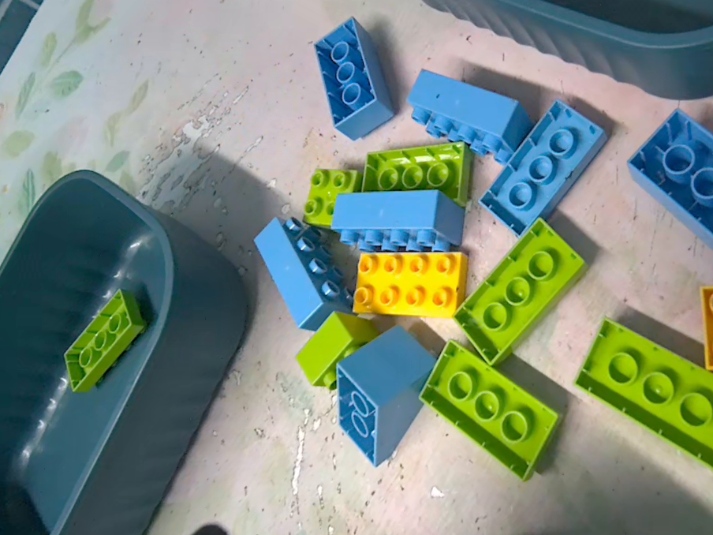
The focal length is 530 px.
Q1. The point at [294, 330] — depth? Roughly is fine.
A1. Close to 340 millimetres.

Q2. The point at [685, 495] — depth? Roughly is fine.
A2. Close to 196 millimetres.

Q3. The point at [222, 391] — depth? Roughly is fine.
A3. Close to 363 millimetres.

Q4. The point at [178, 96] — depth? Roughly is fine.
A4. Close to 467 millimetres.

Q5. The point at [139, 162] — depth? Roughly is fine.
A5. Close to 475 millimetres.

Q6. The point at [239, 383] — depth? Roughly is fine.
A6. Close to 357 millimetres.

